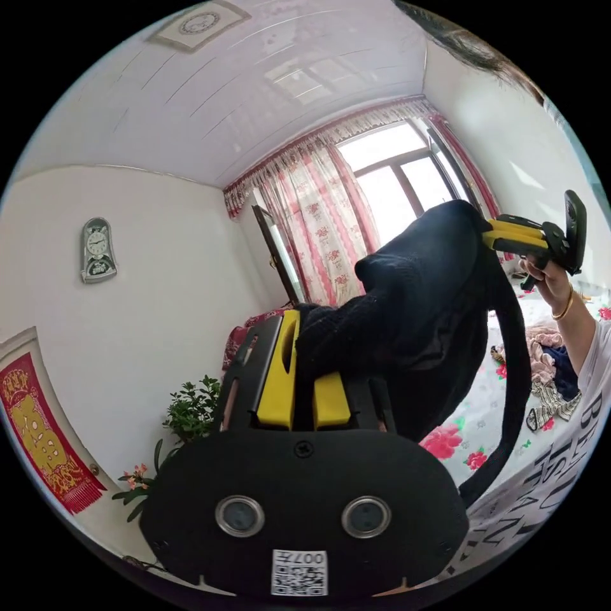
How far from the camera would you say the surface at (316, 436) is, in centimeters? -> ~5.0 cm
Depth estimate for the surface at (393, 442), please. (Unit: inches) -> ~1.8 in
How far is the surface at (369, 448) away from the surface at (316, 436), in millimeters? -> ~18 mm
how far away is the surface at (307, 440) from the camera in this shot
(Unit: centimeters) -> ~4.9 cm
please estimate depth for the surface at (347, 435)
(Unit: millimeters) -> ~50 mm
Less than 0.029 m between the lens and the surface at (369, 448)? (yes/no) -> no
